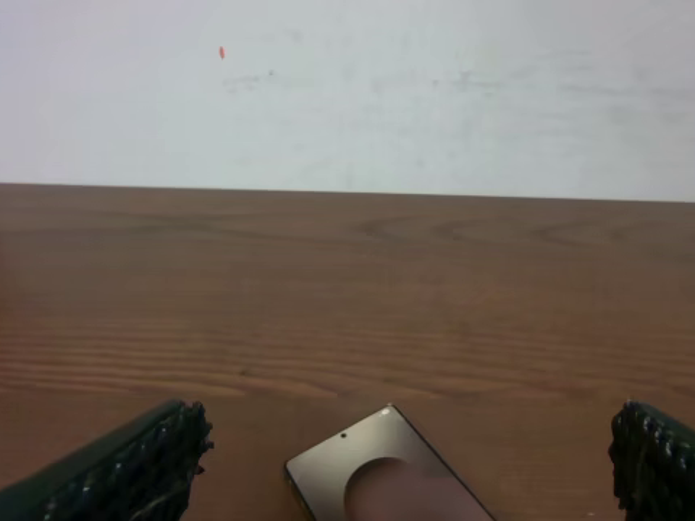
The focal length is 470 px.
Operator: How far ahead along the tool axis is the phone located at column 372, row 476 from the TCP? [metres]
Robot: Roughly 0.113 metres
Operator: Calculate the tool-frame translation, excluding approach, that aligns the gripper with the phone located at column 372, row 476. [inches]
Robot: 0.8 inches left, 6.0 inches down
